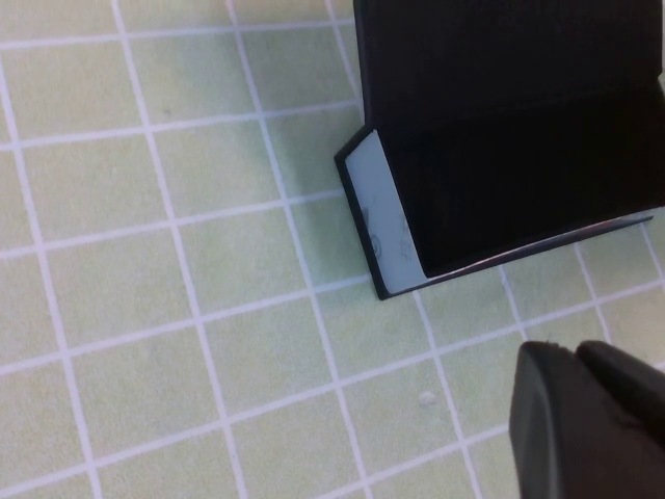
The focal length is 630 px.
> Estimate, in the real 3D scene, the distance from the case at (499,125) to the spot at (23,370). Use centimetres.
~20.3 cm
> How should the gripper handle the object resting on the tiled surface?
It should grasp the object gently by its outer edges and lift it slowly, keeping it level.
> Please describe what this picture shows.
The picture shows a black, box-like object with a pale strip along one side, resting on a light tiled surface with whitish grid lines, while dark gripper fingers are visible at the lower right.
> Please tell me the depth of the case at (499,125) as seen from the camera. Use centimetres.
~25.9 cm
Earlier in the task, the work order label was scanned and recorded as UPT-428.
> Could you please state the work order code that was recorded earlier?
The recorded work order code was UPT-428.
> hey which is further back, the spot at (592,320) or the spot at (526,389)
the spot at (592,320)
